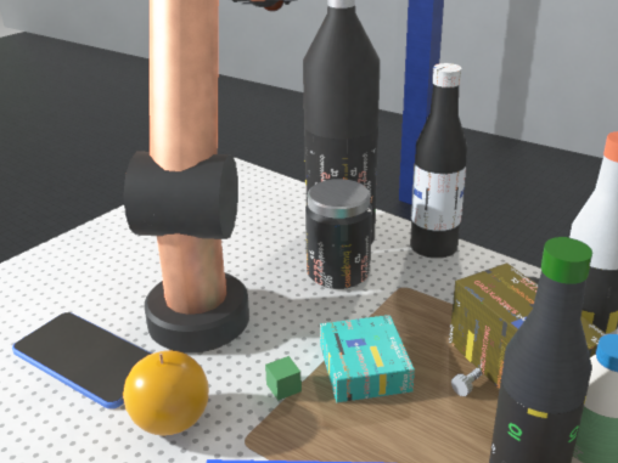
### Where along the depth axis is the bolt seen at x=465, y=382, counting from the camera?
66.9 centimetres.

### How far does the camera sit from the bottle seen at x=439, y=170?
81.9 centimetres.

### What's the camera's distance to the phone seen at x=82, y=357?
72.5 centimetres.

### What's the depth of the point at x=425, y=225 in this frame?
86.2 centimetres.

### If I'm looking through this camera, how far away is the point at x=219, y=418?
66.2 centimetres.

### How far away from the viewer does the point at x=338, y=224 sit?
77.9 centimetres.

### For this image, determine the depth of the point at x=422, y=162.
82.6 centimetres.

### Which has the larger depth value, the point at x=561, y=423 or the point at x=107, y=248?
The point at x=107, y=248.

